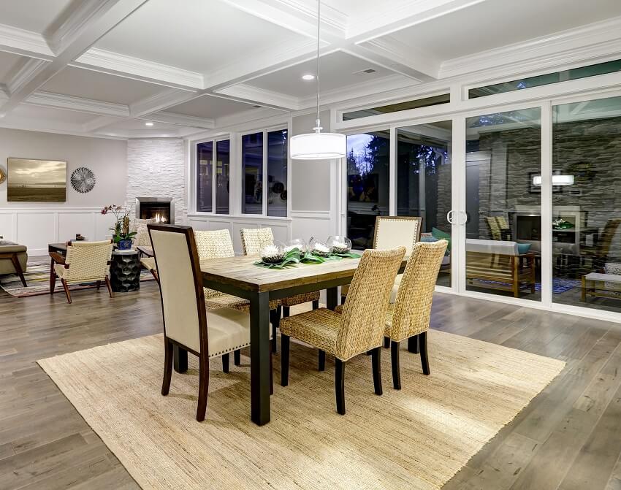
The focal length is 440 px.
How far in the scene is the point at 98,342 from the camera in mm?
3527

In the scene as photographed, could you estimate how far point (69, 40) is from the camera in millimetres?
4062

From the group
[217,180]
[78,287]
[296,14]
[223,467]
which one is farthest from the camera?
[217,180]

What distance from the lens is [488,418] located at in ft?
7.57

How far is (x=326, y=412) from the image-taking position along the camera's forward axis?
237 centimetres

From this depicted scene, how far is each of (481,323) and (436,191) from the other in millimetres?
1998

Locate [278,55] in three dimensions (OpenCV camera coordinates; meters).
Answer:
(-0.33, -1.97, 4.58)

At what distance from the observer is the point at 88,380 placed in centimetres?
276

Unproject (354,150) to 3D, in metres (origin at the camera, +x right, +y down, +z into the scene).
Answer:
(0.64, -1.37, 6.45)

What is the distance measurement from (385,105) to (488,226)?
2125 millimetres

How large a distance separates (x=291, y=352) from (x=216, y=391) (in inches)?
32.3

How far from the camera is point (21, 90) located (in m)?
5.75

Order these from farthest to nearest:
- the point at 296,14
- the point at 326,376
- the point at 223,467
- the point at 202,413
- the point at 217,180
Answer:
the point at 217,180 → the point at 296,14 → the point at 326,376 → the point at 202,413 → the point at 223,467

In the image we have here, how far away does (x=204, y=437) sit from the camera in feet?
6.91

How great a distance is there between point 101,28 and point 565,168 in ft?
14.7

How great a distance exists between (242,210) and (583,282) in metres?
5.84

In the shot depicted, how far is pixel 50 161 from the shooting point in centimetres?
895

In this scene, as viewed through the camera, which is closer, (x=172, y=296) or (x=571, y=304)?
(x=172, y=296)

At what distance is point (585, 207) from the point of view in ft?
14.1

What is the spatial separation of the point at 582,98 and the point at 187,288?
4152 millimetres

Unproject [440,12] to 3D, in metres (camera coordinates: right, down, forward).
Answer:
(1.01, -1.81, 3.43)

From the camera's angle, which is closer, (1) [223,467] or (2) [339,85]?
(1) [223,467]

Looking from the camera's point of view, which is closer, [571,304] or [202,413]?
[202,413]
